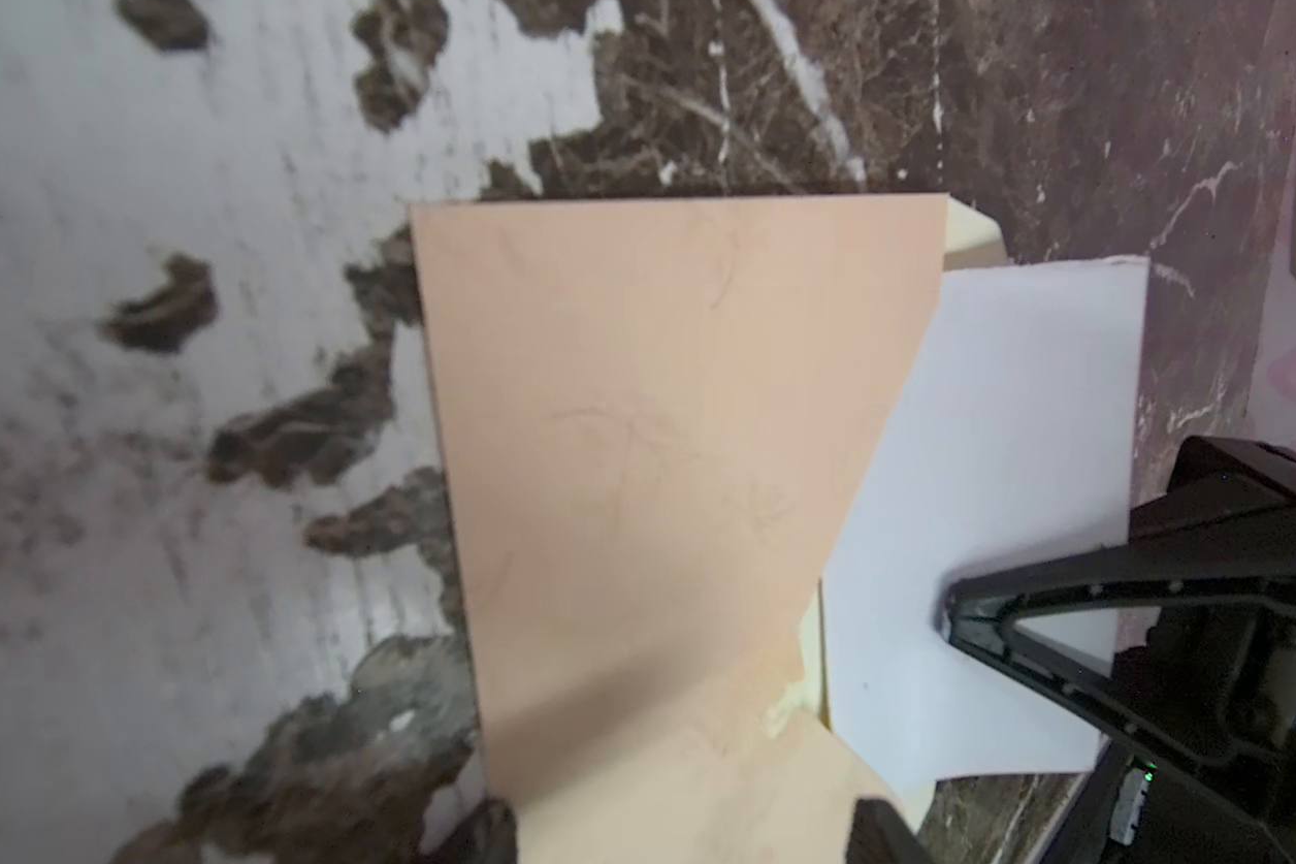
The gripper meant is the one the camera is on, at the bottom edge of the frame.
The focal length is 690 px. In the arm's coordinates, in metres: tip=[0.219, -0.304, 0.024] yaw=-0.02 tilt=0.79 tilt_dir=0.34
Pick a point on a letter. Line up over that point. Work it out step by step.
Letter: at (1001, 489)
Going straight down, the gripper lands at: (593, 776)
Gap right in the picture ≈ 0.105 m
Gap up in the picture ≈ 0.026 m
Picture right, in the arm's axes = (cos(yaw), sin(yaw)) = (cos(-0.02), sin(-0.02)) = (1.000, -0.020)
Picture up, in the arm's axes = (-sin(yaw), cos(yaw)) = (0.020, 1.000)
Move = gap right · picture right + gap up · picture up = 0.105 · (1.000, -0.020) + 0.026 · (0.020, 1.000) = (0.106, 0.024) m
Target = tip + move = (0.219, -0.304) + (0.106, 0.024) = (0.325, -0.280) m
Length of the move = √(0.106² + 0.024²) = 0.109 m
Lined up to begin with (within 0.02 m)? 0.109 ≥ 0.02, so no
